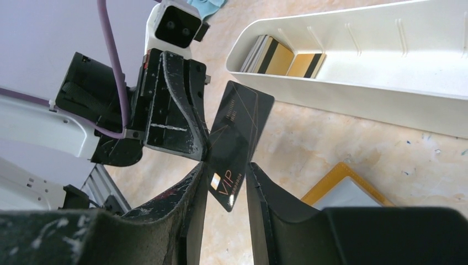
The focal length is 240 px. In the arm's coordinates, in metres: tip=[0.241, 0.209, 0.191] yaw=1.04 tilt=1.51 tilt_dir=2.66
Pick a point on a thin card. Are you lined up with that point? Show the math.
Thin card: pixel (246, 105)
Where the gripper would land if it went straight down: (242, 176)
Offset right in the image ≈ 0.015 m
Offset up in the image ≈ 0.044 m
Image right, in the arm's axes = (cos(yaw), sin(yaw)) = (cos(1.04), sin(1.04)) = (0.506, 0.862)
Image up, in the arm's axes = (-sin(yaw), cos(yaw)) = (-0.862, 0.506)
Move = offset right × image right + offset up × image up = 0.015 × (0.506, 0.862) + 0.044 × (-0.862, 0.506) = (-0.030, 0.035) m
Target = tip + move = (0.241, 0.209) + (-0.030, 0.035) = (0.211, 0.244) m
Distance to move = √((-0.030)² + 0.035²) = 0.046 m
Lined up (within 0.02 m)? 0.046 ≥ 0.02, so no
